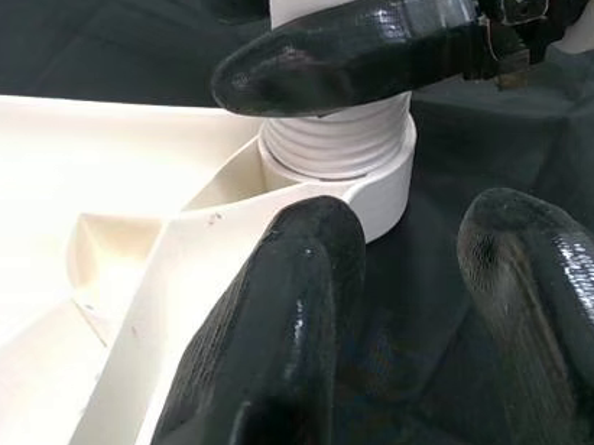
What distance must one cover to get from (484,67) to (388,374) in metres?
0.09

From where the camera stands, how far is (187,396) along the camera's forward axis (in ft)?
0.21

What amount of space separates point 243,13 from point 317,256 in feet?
0.53

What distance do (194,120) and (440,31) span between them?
98 mm

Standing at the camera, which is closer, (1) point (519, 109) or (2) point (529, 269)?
(2) point (529, 269)

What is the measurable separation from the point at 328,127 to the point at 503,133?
95 mm

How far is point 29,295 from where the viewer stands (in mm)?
182

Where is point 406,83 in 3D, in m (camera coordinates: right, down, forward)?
(0.028, -0.035, 0.144)

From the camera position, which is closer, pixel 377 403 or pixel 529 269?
pixel 529 269

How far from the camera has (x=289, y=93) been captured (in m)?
0.15

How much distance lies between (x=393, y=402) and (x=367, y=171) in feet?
0.22

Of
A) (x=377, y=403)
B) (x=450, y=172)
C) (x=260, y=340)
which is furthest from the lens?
(x=450, y=172)

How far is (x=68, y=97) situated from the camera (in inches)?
10.08

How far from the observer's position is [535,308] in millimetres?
66

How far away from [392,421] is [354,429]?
10 mm

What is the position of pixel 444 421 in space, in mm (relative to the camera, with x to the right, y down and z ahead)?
(38, 51, 152)

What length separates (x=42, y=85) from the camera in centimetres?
26.4

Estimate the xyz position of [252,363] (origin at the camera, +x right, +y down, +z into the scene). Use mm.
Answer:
(-4, 14, 63)

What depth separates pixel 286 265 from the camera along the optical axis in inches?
2.83

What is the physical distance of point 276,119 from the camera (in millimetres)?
172

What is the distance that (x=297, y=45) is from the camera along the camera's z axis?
14.0 centimetres

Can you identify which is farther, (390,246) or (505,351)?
(390,246)

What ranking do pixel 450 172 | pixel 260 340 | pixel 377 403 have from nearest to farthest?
pixel 260 340 < pixel 377 403 < pixel 450 172
